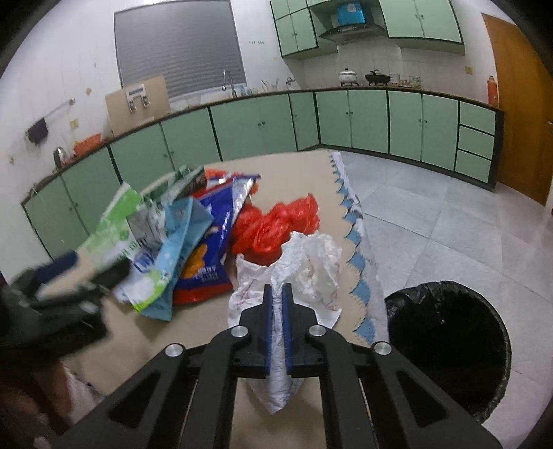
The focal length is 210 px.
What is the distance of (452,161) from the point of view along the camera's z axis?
138.7 cm

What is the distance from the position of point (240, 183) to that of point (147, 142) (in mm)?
1540

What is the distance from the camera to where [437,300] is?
348 mm

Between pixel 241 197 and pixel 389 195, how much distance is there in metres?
1.382

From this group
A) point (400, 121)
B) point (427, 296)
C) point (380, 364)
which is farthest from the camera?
point (400, 121)

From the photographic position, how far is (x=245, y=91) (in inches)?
83.70

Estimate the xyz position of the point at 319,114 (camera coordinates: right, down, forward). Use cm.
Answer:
(50.9, -148.7, 228.8)

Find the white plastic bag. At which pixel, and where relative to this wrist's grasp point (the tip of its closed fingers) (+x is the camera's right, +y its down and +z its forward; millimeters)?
(311, 263), offset (22, -17, 16)

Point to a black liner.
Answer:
[449, 342]

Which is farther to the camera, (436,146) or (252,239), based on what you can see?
(436,146)

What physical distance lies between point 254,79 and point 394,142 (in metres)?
1.823

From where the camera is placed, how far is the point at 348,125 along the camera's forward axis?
2088mm

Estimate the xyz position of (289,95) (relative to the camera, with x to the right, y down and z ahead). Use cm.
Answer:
(13.0, -152.3, 195.8)

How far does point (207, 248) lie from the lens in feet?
0.659

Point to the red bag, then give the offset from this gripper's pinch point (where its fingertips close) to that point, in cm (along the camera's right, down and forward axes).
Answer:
(277, 225), offset (-0.2, -4.6, 7.4)

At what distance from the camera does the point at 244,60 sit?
1927mm

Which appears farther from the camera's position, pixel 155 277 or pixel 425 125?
pixel 425 125

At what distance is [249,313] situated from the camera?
0.325ft

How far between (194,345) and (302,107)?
2.556 metres

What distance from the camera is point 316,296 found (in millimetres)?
135

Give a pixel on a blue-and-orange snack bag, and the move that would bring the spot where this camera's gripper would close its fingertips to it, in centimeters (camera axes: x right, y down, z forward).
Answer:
(211, 249), offset (-6.6, -2.3, 7.0)
